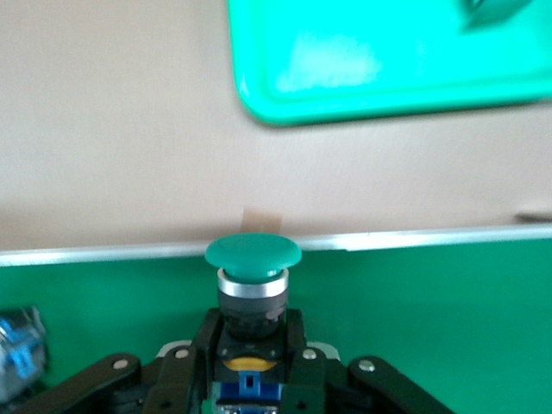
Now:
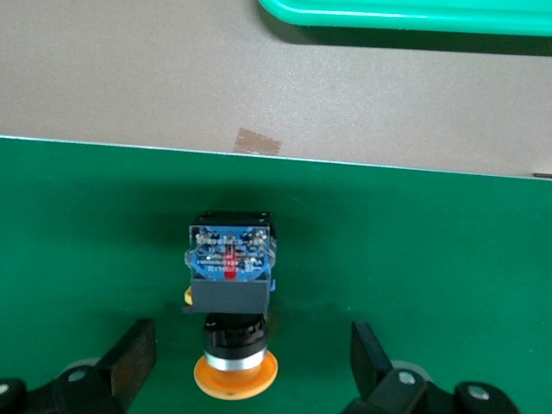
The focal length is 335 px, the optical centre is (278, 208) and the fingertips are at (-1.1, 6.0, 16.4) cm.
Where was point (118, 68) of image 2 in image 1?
[134, 172]
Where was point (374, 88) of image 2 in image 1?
[360, 160]
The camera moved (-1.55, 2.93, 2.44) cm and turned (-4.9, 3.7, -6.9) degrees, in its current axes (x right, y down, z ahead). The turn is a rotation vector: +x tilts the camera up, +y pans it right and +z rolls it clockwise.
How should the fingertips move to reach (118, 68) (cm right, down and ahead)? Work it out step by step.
Same point in image 1: (134, 172)
Lens distortion: small
Without the rotation = (134, 172) rotated by (4.9, -3.7, 6.9) degrees = (113, 122)
Shift in y = 122 − 68 = 54 px
Pixels from centre = 122 − 208 = -86 px
Depth = (focal length × move down − pixels from centre × move ahead) ÷ shift = (335 × 2.93 − (-86) × 2.44) ÷ 54 = (981.55 − (-209.84)) ÷ 54 = 1191.39 ÷ 54 = 22.1 cm
Right of the camera = (x − centre x) × depth ÷ focal length = (118 − 278) × 22.1 ÷ 335 = -10.6 cm
Down from the camera = (y − centre y) × depth ÷ focal length = (68 − 208) × 22.1 ÷ 335 = -9.2 cm
From the fingertips = (right, down, depth) − fingertips = (-10.6, -9.2, 22.1) − (-1.1, 6.0, 16.4) = (-9.5, -15.2, 5.7) cm
Between the fingers? no
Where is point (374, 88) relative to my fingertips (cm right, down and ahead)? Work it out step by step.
Same point in image 1: (360, 160)
Lens distortion: small
Without the rotation = (360, 160) rotated by (4.9, -3.7, 6.9) degrees = (345, 140)
Shift in y = 140 − 88 = 52 px
Pixels from centre = 140 − 208 = -68 px
Depth = (focal length × move down − pixels from centre × move ahead) ÷ shift = (335 × 2.93 − (-68) × 2.44) ÷ 52 = (981.55 − (-165.92)) ÷ 52 = 1147.47 ÷ 52 = 22.1 cm
Right of the camera = (x − centre x) × depth ÷ focal length = (374 − 278) × 22.1 ÷ 335 = 6.3 cm
Down from the camera = (y − centre y) × depth ÷ focal length = (88 − 208) × 22.1 ÷ 335 = -7.9 cm
From the fingertips = (right, down, depth) − fingertips = (6.3, -7.9, 22.1) − (-1.1, 6.0, 16.4) = (7.4, -13.9, 5.7) cm
Between the fingers? no
